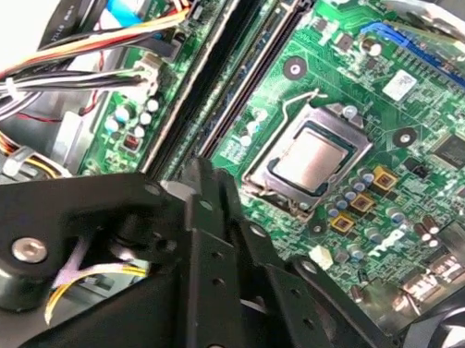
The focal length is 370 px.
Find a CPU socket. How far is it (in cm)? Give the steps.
Pixel: (310, 154)
Edge pixels: (268, 202), (344, 116)
Span in pixels = sqrt((344 - 268)^2 + (202 - 116)^2) = 115 px
Physical span ≈ 6.7 cm
Depth = focal length * physical span / span in pixels = 370 * 6.7 / 115 = 21.6 cm
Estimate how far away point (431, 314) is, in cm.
20.6
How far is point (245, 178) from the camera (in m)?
0.226
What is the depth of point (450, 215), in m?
0.228
